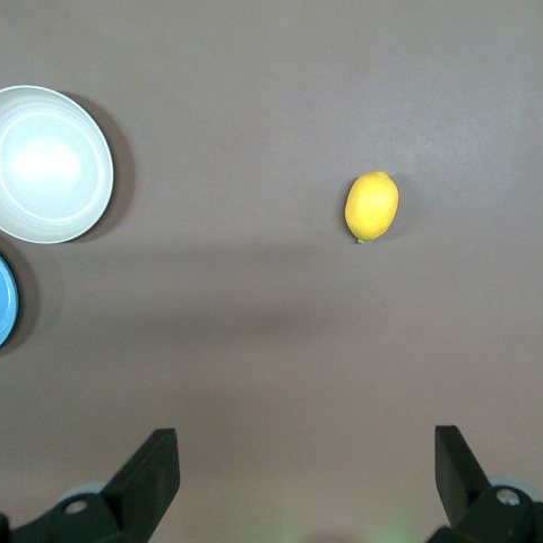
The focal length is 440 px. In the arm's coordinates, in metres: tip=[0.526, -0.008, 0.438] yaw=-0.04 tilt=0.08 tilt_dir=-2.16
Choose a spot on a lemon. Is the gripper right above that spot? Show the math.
Lemon: at (372, 200)
Where the gripper would land: (339, 256)
Error right in the image ≈ 0.042 m
Error up in the image ≈ 0.076 m
Image right, in the arm's axes = (cos(yaw), sin(yaw)) = (cos(-0.04), sin(-0.04)) = (0.999, -0.040)
Image up, in the arm's axes = (-sin(yaw), cos(yaw)) = (0.040, 0.999)
Move = error right · image right + error up · image up = 0.042 · (0.999, -0.040) + 0.076 · (0.040, 0.999) = (0.045, 0.074) m
Goal = tip + move = (0.526, -0.008) + (0.045, 0.074) = (0.571, 0.066) m
Distance to move = √(0.045² + 0.074²) = 0.087 m
Lined up (within 0.02 m)? 0.087 ≥ 0.02, so no
